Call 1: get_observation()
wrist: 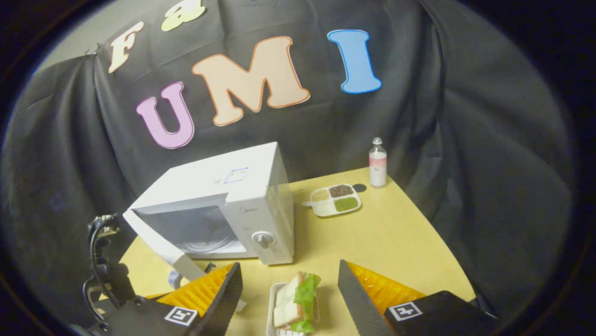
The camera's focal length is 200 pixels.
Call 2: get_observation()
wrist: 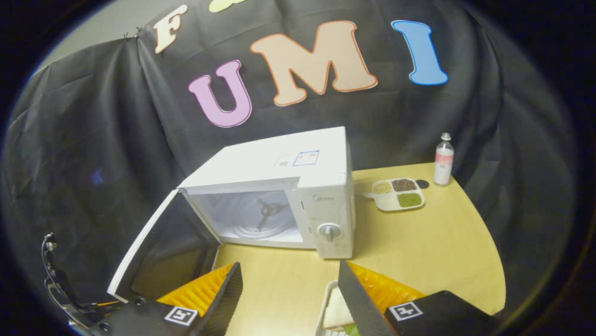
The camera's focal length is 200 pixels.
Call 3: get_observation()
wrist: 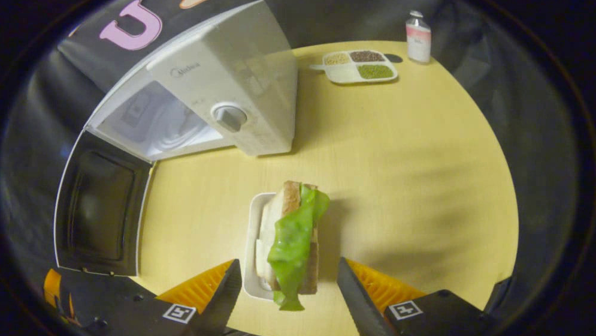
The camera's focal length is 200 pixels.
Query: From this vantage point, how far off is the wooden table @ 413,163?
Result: 24.2 cm
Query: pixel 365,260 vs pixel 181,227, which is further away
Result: pixel 181,227
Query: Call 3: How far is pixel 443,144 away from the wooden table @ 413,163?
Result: 7.3 cm
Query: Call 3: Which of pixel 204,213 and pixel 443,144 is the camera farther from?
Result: pixel 204,213
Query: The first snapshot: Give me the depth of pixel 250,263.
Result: 43.0 cm
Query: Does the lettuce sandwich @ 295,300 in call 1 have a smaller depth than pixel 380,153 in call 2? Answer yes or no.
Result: yes
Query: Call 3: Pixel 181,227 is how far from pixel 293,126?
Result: 30.8 cm
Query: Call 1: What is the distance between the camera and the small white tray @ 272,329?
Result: 22.9 cm
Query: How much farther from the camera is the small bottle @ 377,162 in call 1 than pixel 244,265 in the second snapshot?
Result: 13.5 cm
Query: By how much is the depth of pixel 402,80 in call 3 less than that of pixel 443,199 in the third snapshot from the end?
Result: 39.9 cm
